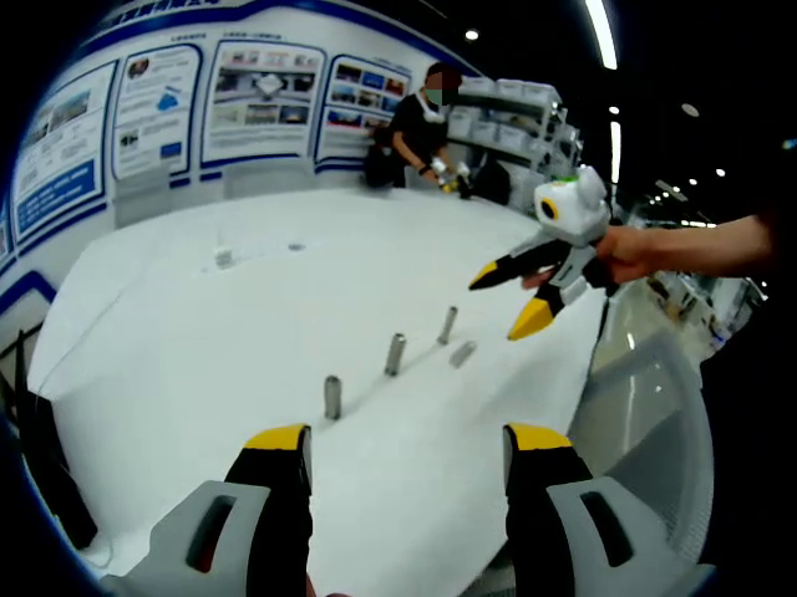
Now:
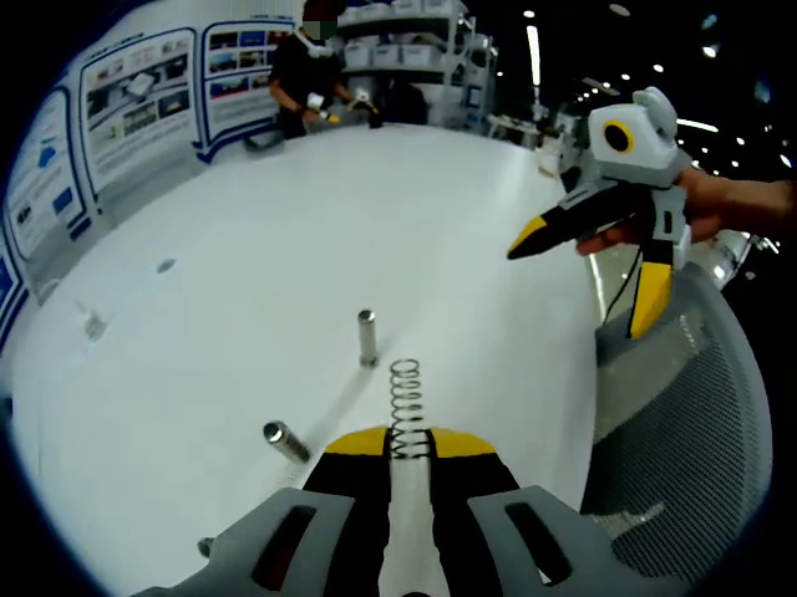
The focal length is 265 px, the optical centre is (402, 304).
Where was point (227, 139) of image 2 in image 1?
[331, 165]
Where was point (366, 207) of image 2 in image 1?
[452, 261]
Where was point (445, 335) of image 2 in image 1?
[488, 343]
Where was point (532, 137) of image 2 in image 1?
hidden
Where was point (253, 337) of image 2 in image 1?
[372, 309]
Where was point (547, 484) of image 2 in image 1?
hidden
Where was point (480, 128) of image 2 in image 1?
hidden
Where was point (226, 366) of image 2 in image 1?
[350, 317]
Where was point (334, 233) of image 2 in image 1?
[429, 270]
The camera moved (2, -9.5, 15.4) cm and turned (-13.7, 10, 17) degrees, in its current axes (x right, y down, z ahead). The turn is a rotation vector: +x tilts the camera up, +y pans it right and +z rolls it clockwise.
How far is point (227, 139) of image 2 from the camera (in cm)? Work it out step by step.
Same point in image 1: (331, 165)
Lens distortion: too large to triangulate
Estimated depth ≈ 148.9 cm
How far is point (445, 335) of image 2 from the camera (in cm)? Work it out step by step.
Same point in image 1: (488, 343)
Lens distortion: small
Without the rotation = (488, 343) rotated by (13.7, -10, -17) degrees = (438, 261)
Disparity in y = 261 - 335 = -74 px
Pixels from centre = 261 - 304 = -43 px
Depth = (focal length × move down - pixels from centre × move ahead) / disparity = (265 × (-9.5) - (-43) × 15.4) / (-74) = (-2517.5 - (-662.2)) / (-74) = -1855.3 / (-74) = 25.1 cm
